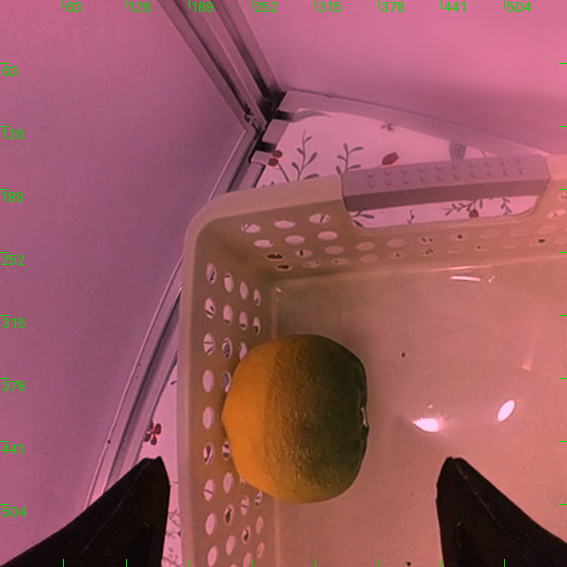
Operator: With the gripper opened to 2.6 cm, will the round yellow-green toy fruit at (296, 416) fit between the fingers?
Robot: no
